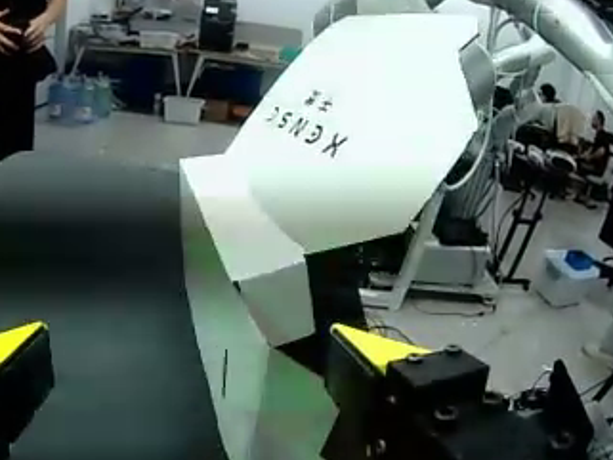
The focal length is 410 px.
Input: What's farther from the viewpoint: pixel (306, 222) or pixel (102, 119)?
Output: pixel (102, 119)
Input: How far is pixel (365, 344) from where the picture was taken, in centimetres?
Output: 11.0 cm
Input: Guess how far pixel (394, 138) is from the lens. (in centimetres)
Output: 20.7 cm
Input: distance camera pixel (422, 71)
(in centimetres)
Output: 21.4 cm
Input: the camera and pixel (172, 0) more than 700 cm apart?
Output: no
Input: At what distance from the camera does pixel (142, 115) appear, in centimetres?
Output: 398.0 cm
